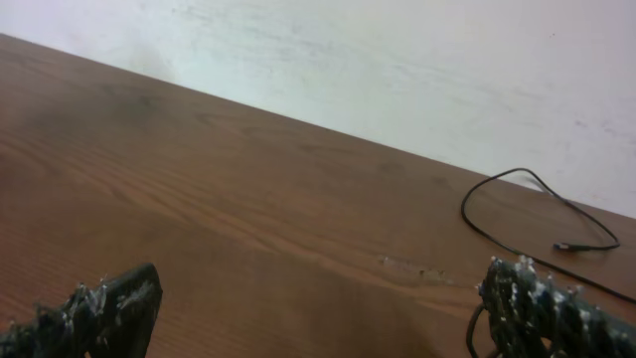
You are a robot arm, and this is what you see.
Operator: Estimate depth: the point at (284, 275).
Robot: 308 mm.
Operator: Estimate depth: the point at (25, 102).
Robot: 490 mm.
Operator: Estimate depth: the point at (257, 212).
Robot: 378 mm.
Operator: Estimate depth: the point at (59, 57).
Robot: 675 mm.
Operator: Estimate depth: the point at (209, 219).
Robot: 353 mm.
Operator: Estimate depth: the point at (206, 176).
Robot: 418 mm.
